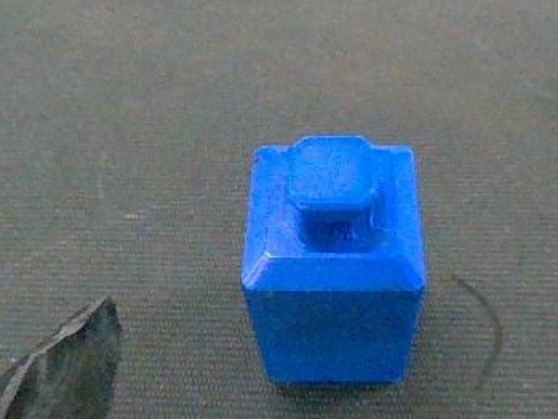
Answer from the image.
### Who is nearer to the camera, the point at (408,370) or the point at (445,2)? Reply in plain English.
Weighing the point at (408,370) against the point at (445,2) for camera distance, the nearer is the point at (408,370).

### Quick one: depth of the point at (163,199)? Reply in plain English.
The distance between the lens and the point at (163,199) is 10.6in.

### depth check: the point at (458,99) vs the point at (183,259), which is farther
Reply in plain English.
Of the point at (458,99) and the point at (183,259), the more distant from the viewpoint is the point at (458,99).

